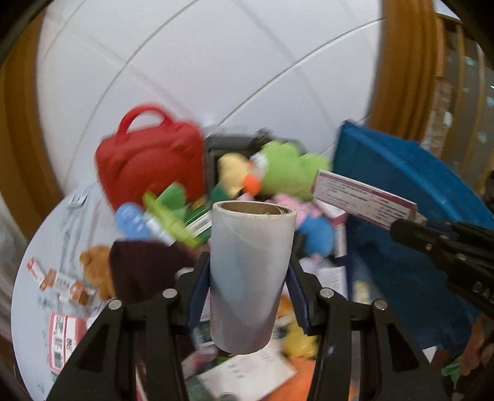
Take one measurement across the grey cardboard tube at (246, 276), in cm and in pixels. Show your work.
True size ≈ 4.2 cm
Endpoints: (210, 274), (284, 280)
Size in the image = sqrt((284 - 210)^2 + (280 - 274)^2) = 74 px
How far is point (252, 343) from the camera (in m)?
0.10
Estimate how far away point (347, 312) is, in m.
0.06
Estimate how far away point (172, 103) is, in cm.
55.2
